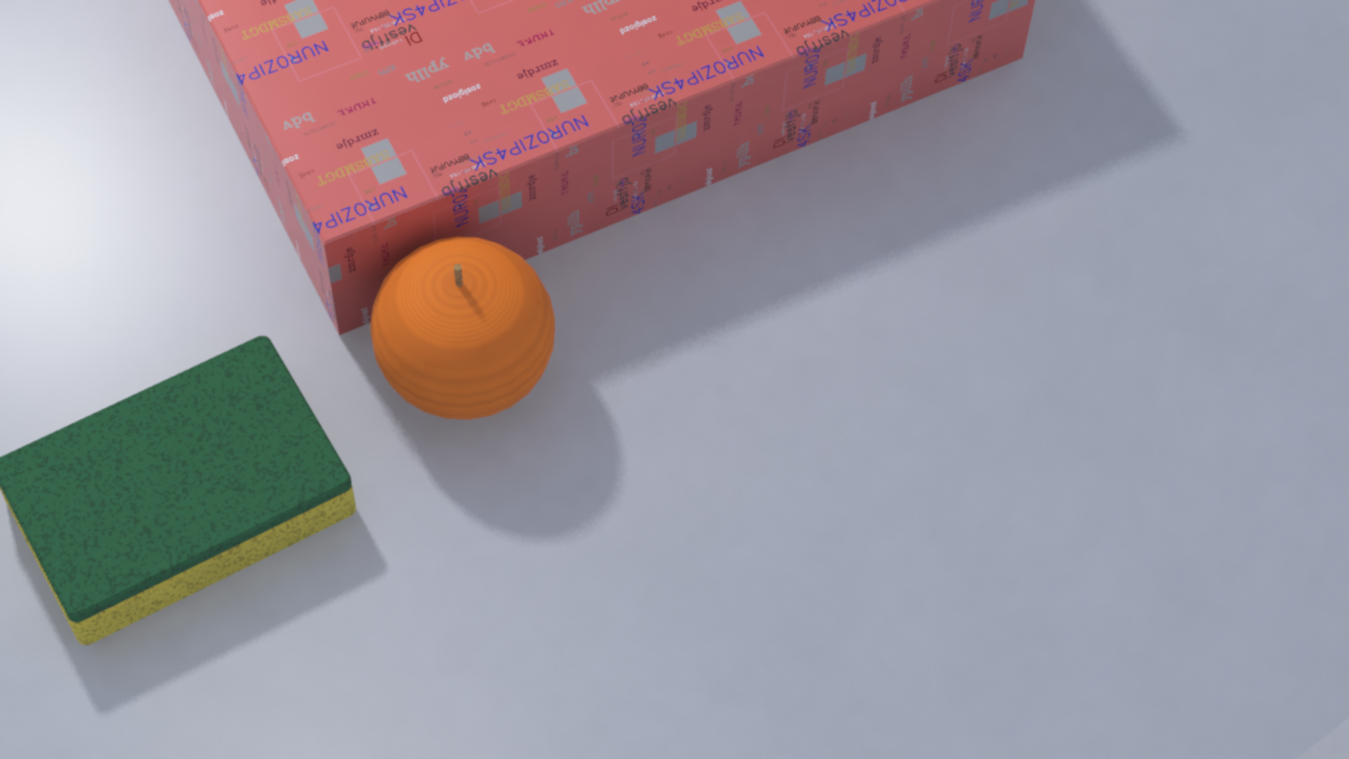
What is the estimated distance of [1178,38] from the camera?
3.303 feet

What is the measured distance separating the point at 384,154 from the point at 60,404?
5.50 inches

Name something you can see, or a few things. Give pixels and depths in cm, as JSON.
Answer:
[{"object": "sponge", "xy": [174, 488], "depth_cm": 87.8}]

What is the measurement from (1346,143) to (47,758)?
50.1 cm

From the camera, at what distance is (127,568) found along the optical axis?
0.864 meters

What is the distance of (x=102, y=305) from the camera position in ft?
3.083

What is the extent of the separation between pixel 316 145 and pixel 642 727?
0.721ft

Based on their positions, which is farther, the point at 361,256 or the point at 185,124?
the point at 185,124

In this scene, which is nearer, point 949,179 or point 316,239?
point 316,239

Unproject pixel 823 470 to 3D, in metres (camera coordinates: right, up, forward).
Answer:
(0.050, -0.030, 0.914)

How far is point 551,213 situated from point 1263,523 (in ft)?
0.857

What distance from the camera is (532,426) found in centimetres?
92.0

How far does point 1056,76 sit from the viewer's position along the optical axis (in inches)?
39.25

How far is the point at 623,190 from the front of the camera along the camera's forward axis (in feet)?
3.099

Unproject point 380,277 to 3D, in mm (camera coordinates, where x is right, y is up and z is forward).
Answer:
(-99, 34, 917)

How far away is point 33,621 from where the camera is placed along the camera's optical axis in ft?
2.888

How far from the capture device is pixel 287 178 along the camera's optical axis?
2.960 feet
